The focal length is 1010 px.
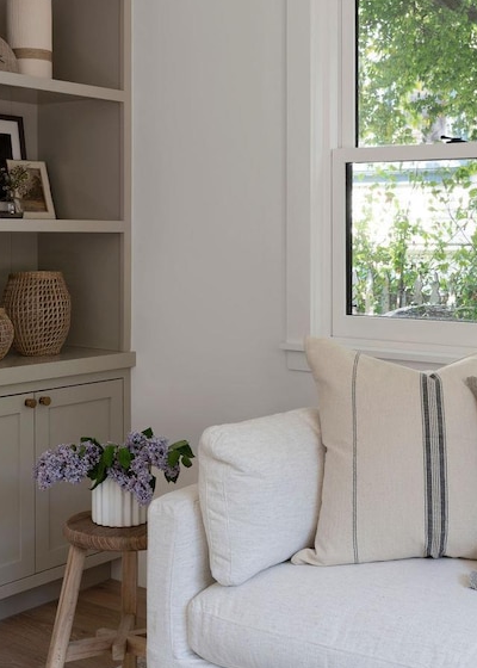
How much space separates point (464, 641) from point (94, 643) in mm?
1200

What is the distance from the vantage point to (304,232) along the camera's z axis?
3.20 meters

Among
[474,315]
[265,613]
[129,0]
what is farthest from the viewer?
[129,0]

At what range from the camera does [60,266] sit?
3.86 m

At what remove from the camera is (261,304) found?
3331 millimetres

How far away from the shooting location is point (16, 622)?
11.2ft

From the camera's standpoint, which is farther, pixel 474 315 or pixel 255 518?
pixel 474 315

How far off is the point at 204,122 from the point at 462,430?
1590mm

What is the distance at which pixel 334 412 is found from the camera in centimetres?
240

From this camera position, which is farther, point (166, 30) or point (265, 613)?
point (166, 30)

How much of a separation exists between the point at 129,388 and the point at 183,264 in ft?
1.70

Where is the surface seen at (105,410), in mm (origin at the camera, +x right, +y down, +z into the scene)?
(-473, 272, 3634)

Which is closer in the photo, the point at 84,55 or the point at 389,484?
the point at 389,484

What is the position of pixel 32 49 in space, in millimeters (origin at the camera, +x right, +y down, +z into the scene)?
(-707, -976, 3421)

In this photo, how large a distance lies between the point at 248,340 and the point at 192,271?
0.33 meters

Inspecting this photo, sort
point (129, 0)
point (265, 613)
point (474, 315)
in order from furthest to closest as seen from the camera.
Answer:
point (129, 0)
point (474, 315)
point (265, 613)

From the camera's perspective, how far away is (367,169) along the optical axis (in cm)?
319

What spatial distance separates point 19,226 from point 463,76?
149cm

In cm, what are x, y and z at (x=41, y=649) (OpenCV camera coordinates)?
(-60, 96, 318)

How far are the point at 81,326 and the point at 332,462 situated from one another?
168cm

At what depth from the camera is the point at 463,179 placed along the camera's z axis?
300 centimetres

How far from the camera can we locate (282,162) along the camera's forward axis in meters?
3.25

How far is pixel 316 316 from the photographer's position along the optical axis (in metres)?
3.23
